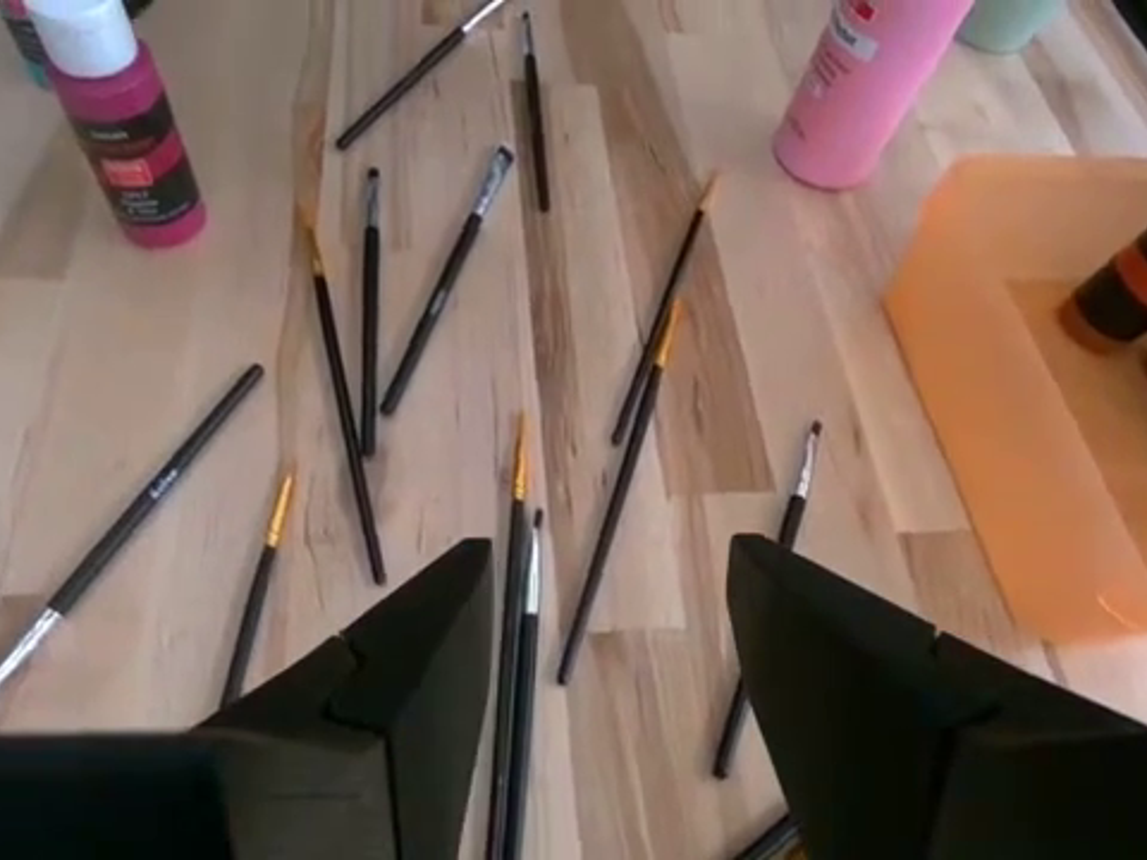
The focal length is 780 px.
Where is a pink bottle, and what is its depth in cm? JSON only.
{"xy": [887, 37], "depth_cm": 31.0}
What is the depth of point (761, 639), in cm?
9.2
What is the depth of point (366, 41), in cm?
38.9
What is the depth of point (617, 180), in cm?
36.4
